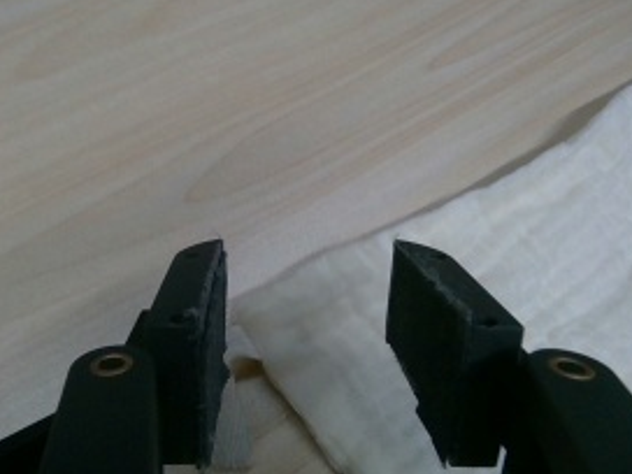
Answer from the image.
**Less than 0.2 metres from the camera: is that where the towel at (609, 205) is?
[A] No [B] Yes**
B

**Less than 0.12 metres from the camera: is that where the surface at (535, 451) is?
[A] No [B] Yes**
B

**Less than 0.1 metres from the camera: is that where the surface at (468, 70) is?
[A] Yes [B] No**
B

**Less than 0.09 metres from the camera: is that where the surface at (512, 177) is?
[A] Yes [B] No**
B

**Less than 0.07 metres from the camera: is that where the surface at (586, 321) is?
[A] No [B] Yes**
A

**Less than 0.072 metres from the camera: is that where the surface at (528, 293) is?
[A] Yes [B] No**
B

